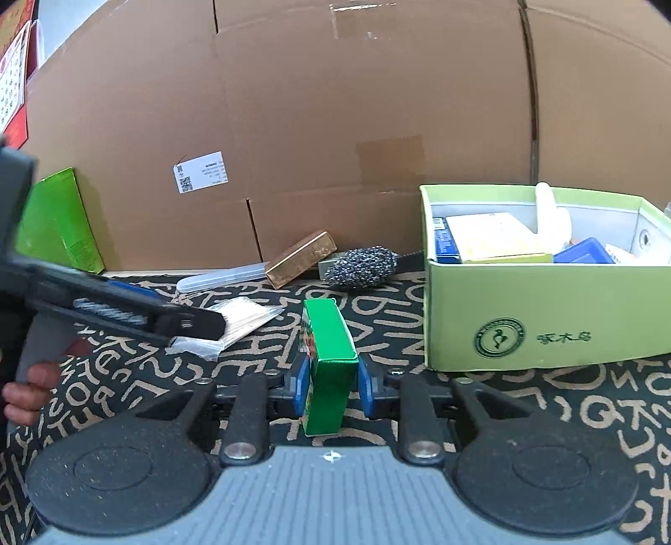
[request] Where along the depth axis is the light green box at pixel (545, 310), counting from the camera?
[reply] 0.157 m, roughly.
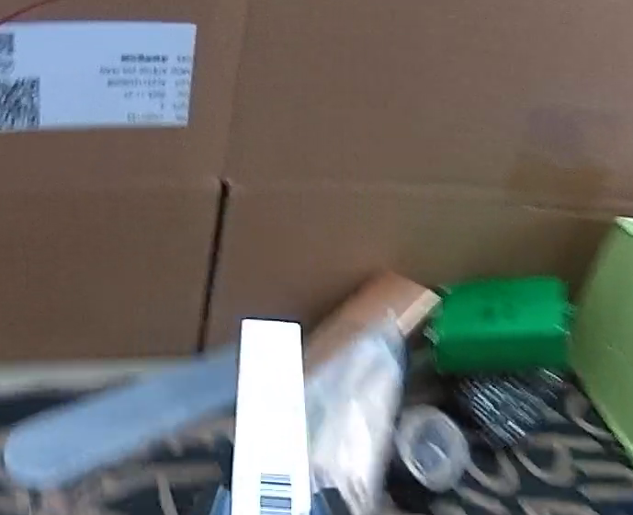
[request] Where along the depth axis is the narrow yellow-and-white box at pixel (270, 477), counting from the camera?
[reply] 0.129 m, roughly.
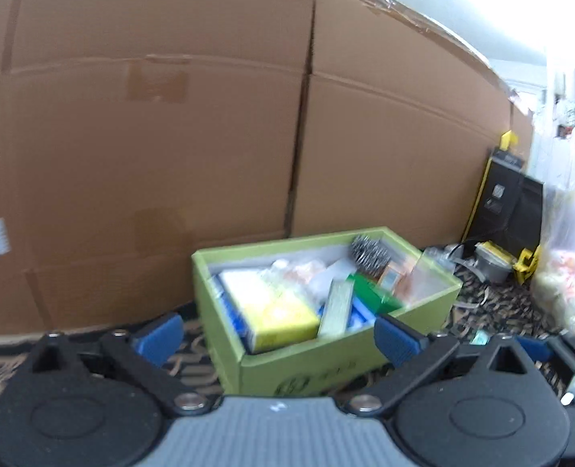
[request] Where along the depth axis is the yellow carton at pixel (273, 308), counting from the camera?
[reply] 0.278 m, roughly.
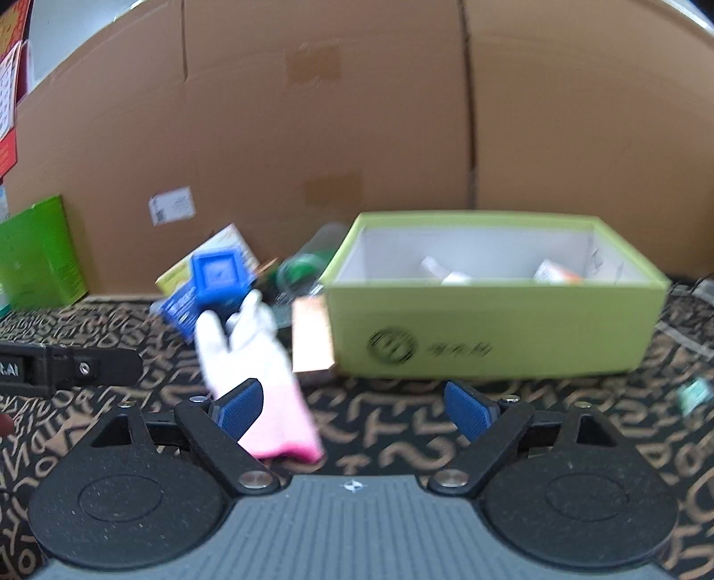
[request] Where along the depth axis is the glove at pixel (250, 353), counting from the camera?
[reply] 0.244 m, roughly.
